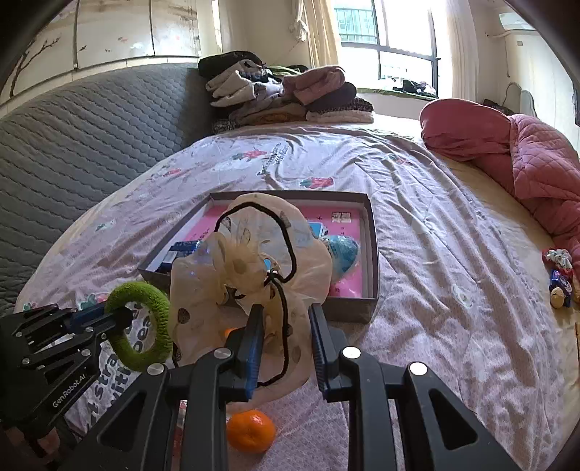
Query: is pixel (350,93) closer than 60 centimeters to the camera
Result: no
Query: Estimate the distance between the camera and pixel (212,255). Round it.
Result: The depth is 11 centimeters.
Query: Depth reading at pixel (119,351)? Round it.
Result: I'd estimate 13 centimeters.
Query: Camera distance of pixel (275,144)? Round it.
Result: Its depth is about 70 centimeters.
Query: What is the Euclidean distance between pixel (320,181) and pixel (350,93)? Round it.
Result: Somewhere around 90 centimeters.
Query: Give me the depth of pixel (292,239). Round it.
Result: Maybe 11 centimeters.
Query: How distant is pixel (275,144) from pixel (212,255)? Round it.
Result: Around 70 centimeters.
Query: depth of pixel (309,304)
Round it.
Result: It's roughly 10 centimeters from the lens.
